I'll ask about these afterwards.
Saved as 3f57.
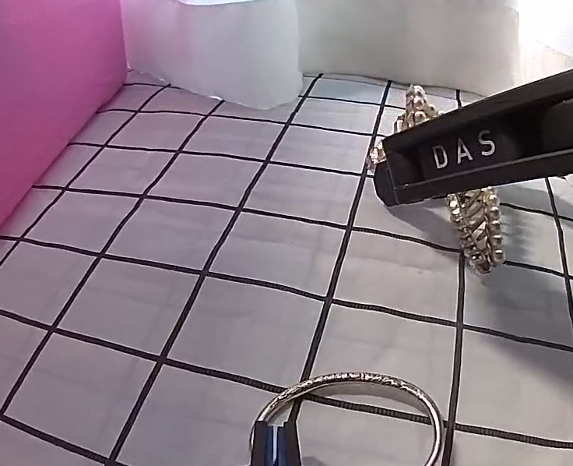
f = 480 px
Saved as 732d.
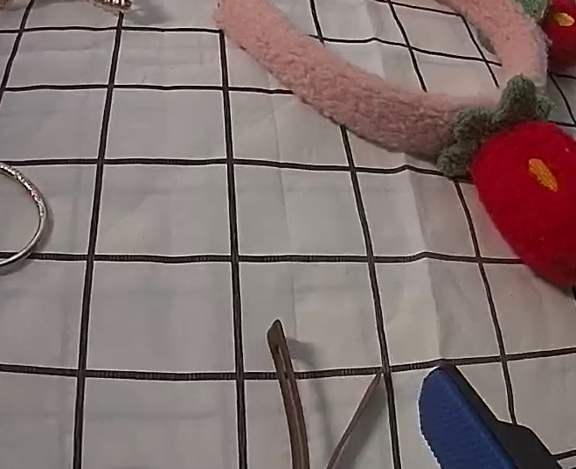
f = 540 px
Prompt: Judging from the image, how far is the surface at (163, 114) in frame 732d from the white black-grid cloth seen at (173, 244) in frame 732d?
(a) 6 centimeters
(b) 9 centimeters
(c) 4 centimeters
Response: a

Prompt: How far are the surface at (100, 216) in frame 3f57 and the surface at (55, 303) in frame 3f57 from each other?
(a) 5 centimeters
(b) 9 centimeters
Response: a

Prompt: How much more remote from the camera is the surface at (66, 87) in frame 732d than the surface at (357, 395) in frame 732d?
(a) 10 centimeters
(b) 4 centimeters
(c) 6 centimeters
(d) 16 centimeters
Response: b

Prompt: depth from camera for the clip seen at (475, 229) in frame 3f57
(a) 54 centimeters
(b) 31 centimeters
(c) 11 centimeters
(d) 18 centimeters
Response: d

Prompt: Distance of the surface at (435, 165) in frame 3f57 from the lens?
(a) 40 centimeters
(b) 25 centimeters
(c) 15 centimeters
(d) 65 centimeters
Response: c

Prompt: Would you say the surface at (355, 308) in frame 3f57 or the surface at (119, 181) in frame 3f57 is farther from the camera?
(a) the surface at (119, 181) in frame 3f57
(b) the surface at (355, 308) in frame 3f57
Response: a

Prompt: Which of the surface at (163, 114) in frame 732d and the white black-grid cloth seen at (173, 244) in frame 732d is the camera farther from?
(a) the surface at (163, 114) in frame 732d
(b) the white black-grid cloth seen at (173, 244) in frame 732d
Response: a

